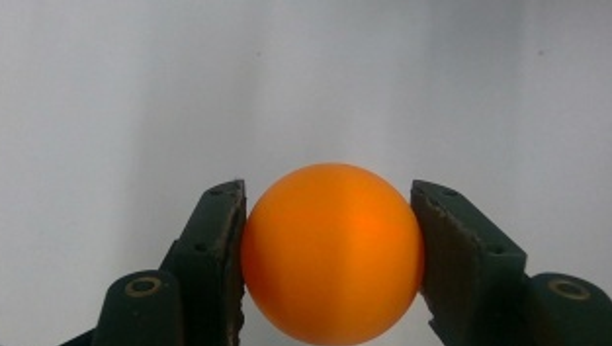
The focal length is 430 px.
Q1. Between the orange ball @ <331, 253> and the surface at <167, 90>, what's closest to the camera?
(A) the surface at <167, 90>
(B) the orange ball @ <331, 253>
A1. B

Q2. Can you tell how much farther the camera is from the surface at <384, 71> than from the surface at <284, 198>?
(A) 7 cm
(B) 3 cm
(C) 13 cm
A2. C

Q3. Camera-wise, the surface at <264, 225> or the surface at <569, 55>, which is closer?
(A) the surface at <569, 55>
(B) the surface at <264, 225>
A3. B

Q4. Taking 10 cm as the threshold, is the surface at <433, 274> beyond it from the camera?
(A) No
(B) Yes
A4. A

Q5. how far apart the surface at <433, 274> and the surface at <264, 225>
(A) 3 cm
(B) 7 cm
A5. A

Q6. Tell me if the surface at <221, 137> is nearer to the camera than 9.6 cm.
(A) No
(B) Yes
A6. A

